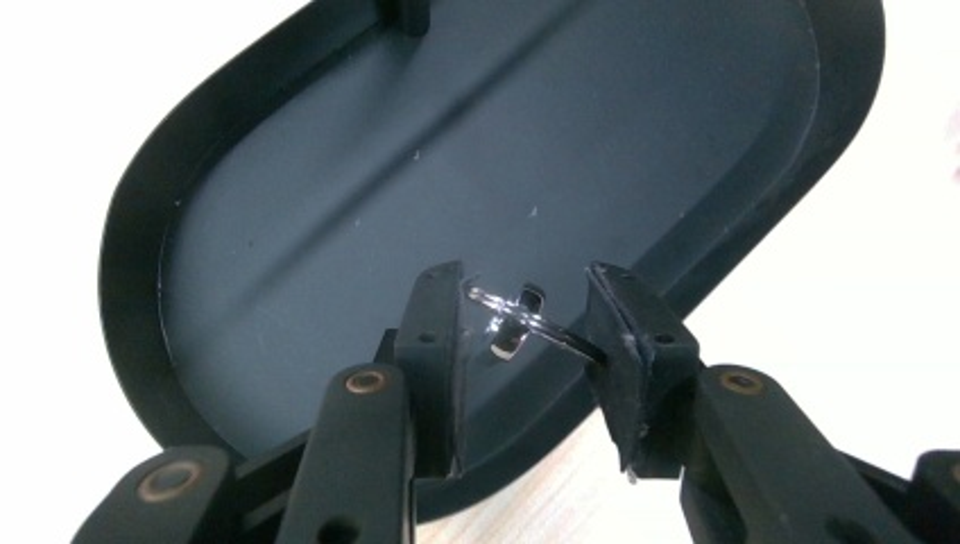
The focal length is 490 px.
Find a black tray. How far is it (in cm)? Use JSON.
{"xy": [558, 137], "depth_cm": 19.1}
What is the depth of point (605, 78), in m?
0.197
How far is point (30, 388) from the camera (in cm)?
15.7
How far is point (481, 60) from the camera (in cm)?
19.1
